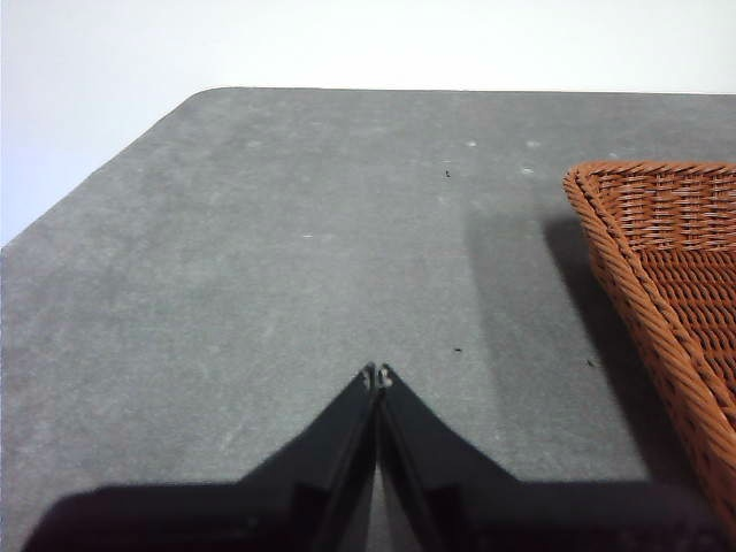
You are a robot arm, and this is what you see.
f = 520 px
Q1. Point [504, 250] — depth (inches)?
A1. I'd say 15.2 in.

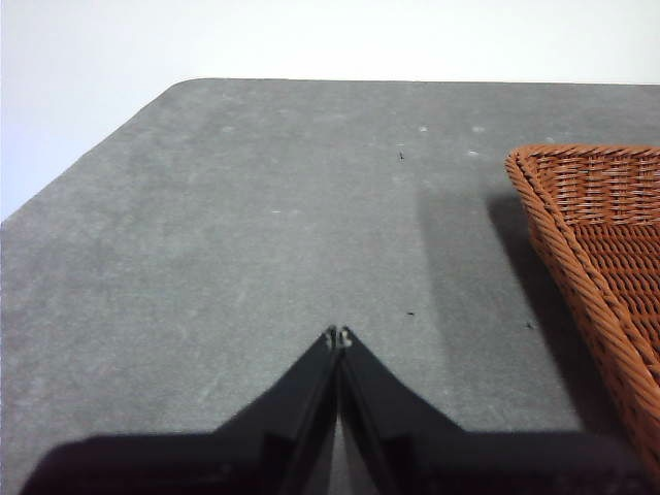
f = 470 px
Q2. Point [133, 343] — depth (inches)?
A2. I'd say 11.0 in.

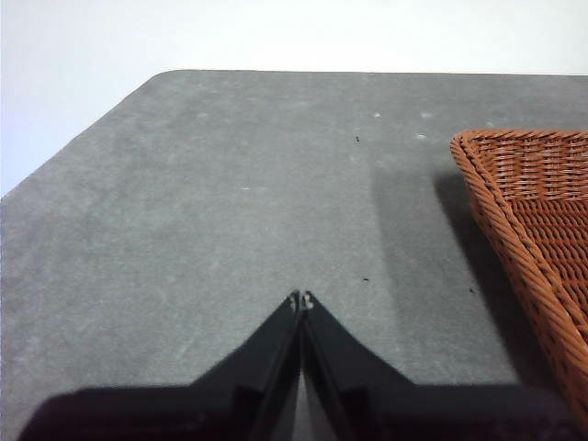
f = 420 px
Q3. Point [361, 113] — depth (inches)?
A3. I'd say 22.1 in.

